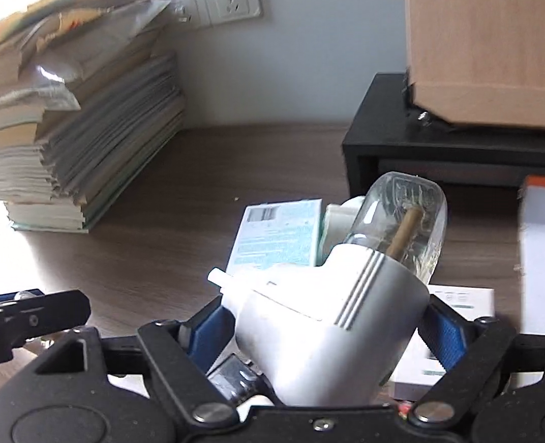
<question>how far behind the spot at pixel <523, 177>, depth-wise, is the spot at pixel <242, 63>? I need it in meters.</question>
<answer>0.224 meters</answer>
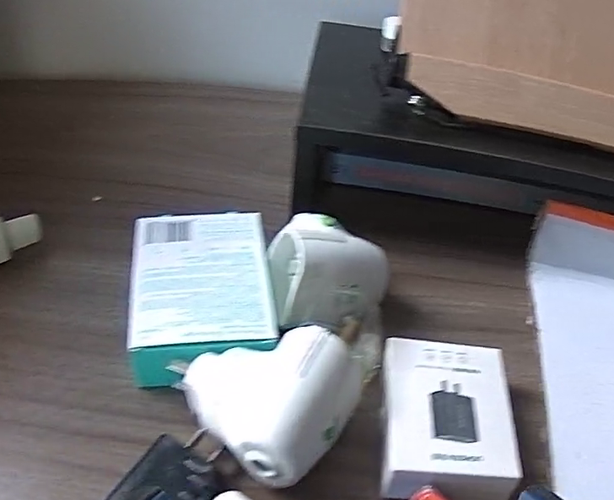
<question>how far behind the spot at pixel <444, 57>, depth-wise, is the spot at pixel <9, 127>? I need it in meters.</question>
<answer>0.113 meters</answer>
